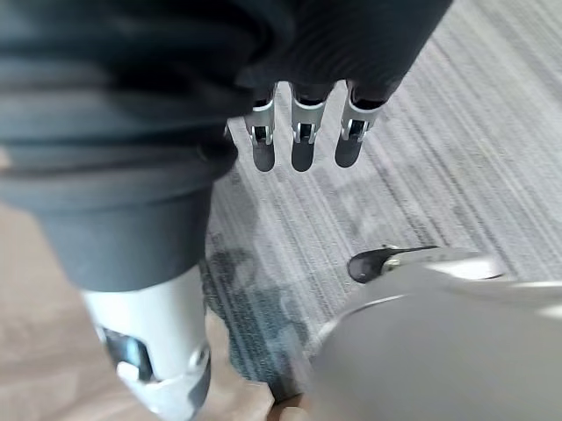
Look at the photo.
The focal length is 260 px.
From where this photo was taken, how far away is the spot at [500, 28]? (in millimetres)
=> 541
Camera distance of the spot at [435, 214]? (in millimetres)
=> 514
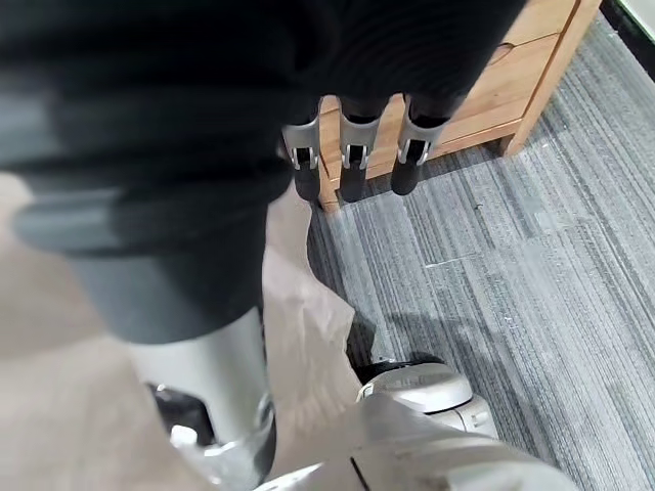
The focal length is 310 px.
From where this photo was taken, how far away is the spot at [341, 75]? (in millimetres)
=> 63
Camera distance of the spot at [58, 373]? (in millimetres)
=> 146
